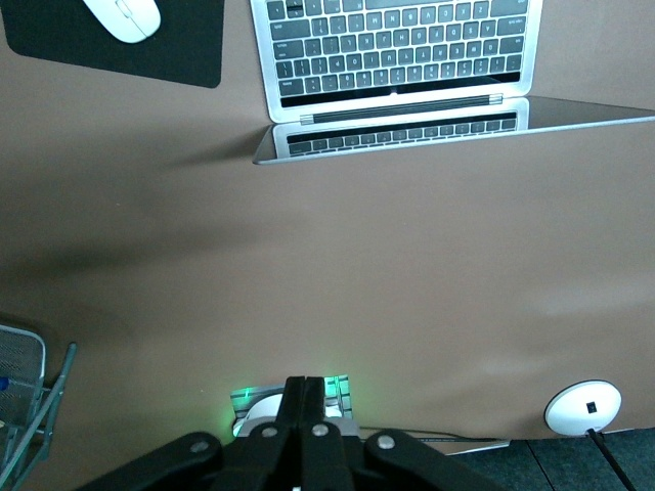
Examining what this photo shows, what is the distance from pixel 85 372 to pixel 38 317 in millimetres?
113

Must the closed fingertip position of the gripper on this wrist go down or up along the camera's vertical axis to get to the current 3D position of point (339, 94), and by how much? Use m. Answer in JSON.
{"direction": "up", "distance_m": 0.235}

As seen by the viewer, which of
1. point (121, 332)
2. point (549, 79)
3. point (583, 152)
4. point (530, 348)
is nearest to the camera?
point (549, 79)

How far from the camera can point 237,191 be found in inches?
19.28

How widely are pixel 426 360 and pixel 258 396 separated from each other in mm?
284

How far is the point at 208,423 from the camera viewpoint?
681 millimetres

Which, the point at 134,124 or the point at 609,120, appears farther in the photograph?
the point at 134,124

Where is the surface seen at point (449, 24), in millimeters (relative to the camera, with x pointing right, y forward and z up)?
(126, 418, 240)

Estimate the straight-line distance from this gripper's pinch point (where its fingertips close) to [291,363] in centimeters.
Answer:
48.5

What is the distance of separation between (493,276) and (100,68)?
0.56m

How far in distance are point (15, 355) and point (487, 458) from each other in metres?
0.85

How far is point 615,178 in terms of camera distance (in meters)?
0.53

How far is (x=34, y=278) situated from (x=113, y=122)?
9.81 inches

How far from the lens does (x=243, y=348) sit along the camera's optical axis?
1.993ft

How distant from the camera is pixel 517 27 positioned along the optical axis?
0.42m

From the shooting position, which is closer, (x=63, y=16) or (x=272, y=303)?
(x=63, y=16)

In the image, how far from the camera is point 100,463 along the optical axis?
0.71 metres

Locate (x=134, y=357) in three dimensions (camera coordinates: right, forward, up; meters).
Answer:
(-0.298, 0.598, -0.163)

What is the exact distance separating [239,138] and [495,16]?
308 mm

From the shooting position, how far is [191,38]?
0.41m

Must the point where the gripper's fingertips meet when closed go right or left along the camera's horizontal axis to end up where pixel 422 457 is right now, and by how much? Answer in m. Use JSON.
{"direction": "right", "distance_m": 0.034}

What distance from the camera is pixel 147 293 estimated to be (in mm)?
547

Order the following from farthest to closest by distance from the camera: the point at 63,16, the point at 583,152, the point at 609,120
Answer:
the point at 583,152 > the point at 63,16 > the point at 609,120

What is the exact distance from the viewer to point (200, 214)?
0.50 meters

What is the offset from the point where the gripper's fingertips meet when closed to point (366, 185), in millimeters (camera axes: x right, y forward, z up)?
(56, 336, 143)

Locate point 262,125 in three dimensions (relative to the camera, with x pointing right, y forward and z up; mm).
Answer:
(-78, 454, 143)
